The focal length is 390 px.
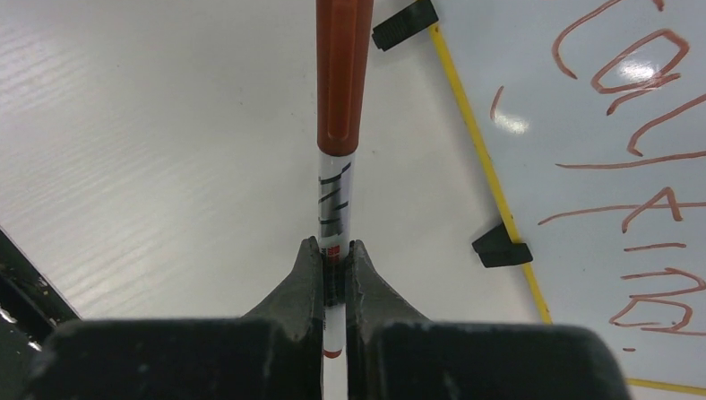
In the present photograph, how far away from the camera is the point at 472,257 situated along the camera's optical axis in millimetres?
274

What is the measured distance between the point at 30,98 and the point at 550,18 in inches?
9.28

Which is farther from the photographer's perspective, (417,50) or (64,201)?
(417,50)

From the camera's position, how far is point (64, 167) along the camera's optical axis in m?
0.180

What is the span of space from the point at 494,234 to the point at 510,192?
0.151ft

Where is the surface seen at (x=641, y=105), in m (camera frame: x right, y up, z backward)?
(0.128, 0.042, -0.175)

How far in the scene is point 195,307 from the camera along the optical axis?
0.708 feet

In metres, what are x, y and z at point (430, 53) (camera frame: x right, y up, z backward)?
(0.046, 0.086, -0.230)

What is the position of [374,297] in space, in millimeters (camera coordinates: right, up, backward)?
(5, -22, -88)

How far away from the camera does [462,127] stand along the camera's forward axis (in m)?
0.249

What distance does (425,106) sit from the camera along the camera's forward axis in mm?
237

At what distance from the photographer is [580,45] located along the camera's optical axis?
0.172m

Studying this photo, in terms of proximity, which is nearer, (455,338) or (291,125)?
(455,338)

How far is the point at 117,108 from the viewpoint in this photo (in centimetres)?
18.3

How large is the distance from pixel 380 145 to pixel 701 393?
0.258 metres

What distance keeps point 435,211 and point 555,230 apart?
0.071 meters

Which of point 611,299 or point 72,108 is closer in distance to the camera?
point 72,108

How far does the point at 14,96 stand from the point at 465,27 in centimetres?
21.1

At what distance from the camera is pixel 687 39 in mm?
156

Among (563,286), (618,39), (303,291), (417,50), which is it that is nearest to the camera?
(303,291)

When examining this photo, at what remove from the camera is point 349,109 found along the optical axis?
0.095m

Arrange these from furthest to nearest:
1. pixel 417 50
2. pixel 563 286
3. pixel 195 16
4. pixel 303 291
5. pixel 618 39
pixel 563 286 → pixel 417 50 → pixel 195 16 → pixel 618 39 → pixel 303 291

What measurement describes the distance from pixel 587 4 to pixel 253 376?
0.634 feet
